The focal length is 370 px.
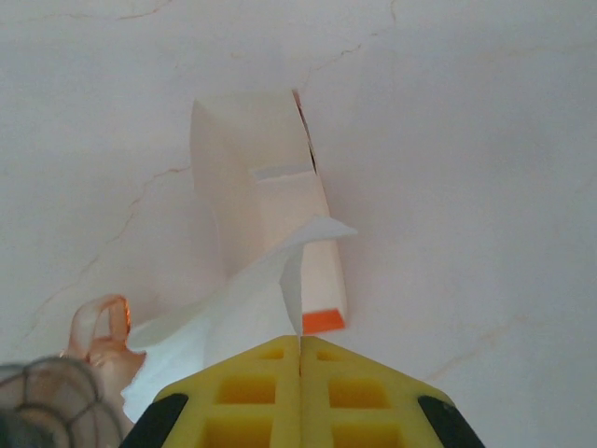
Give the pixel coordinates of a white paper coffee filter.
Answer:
[233, 309]

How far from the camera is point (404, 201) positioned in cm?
30.6

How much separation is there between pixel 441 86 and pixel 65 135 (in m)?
0.342

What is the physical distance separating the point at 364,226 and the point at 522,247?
130 millimetres

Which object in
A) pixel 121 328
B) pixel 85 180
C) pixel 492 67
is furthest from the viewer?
pixel 492 67

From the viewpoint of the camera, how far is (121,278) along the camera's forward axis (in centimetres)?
29.1

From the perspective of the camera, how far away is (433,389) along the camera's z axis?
0.066 m

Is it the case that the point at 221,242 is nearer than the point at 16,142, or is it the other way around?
the point at 221,242

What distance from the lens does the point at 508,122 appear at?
1.062 feet

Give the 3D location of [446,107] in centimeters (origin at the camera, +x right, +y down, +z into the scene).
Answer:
(13.5, -10.5, 32.8)

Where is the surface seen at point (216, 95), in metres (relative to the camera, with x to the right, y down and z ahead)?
(-0.073, -0.117, 0.333)

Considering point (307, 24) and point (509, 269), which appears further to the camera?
point (307, 24)

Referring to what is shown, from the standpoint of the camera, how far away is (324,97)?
1.088ft

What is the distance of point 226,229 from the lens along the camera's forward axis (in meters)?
0.301

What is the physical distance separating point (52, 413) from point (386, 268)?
9.08 inches

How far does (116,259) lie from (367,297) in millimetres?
203

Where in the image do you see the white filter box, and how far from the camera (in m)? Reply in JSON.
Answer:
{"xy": [267, 177], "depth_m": 0.309}

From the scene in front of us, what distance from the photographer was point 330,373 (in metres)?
0.071

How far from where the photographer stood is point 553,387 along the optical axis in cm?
26.9
